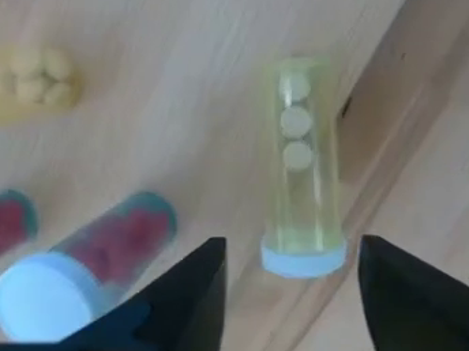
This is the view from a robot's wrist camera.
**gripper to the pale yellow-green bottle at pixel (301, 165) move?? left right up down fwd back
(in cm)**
right 0.5 centimetres; up 1.0 centimetres; forward 4.0 centimetres

